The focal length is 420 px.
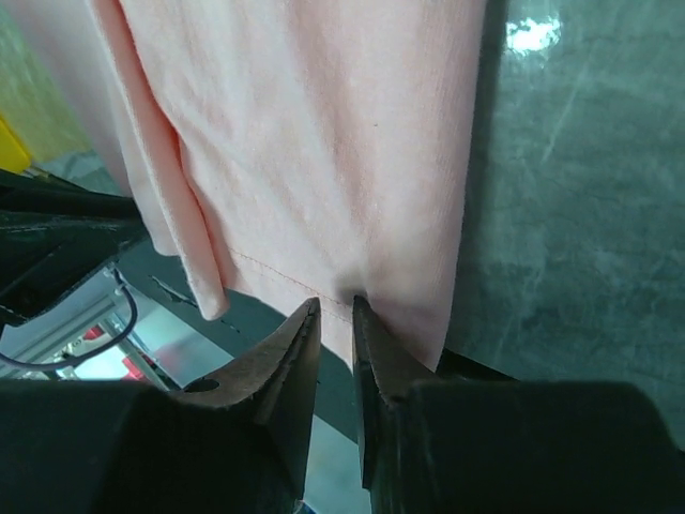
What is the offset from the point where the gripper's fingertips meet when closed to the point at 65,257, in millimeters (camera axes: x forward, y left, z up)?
(79, 151, 17)

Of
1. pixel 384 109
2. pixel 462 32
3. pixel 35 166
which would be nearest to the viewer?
pixel 462 32

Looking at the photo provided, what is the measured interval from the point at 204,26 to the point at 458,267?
0.093 m

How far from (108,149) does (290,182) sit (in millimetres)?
158

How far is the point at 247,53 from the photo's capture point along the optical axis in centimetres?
10.6

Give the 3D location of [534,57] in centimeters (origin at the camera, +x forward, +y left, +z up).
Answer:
(6.5, -2.8, 3.1)

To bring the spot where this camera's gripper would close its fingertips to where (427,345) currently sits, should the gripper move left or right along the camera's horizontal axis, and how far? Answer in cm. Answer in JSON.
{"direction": "right", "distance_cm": 2.8}

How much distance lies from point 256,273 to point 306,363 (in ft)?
0.265

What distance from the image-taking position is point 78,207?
0.231 meters

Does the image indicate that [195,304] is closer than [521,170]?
No

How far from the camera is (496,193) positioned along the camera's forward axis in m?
0.085

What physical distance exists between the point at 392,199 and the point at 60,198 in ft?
0.695

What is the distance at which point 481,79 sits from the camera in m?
0.073

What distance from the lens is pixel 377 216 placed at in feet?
0.353

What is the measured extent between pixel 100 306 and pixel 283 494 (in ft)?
2.631

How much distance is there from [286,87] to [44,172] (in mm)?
459

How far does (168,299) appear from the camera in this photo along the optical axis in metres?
0.358

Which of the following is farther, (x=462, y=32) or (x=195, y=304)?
(x=195, y=304)

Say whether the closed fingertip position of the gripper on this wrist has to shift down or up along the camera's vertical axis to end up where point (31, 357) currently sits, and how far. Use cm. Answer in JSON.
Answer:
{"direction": "down", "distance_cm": 14.8}

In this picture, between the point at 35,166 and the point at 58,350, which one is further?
the point at 58,350

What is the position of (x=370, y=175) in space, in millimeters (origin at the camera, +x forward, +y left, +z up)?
(101, -5, 19)

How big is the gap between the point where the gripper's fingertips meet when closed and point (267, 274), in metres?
0.039

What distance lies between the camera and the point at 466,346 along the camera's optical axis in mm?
125

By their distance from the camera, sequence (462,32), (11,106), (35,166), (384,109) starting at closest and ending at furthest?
(462,32) → (384,109) → (11,106) → (35,166)

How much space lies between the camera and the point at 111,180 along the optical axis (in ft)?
0.917

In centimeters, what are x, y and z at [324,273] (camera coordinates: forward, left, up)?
(14.4, 0.9, -0.6)

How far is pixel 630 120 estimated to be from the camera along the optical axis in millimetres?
61
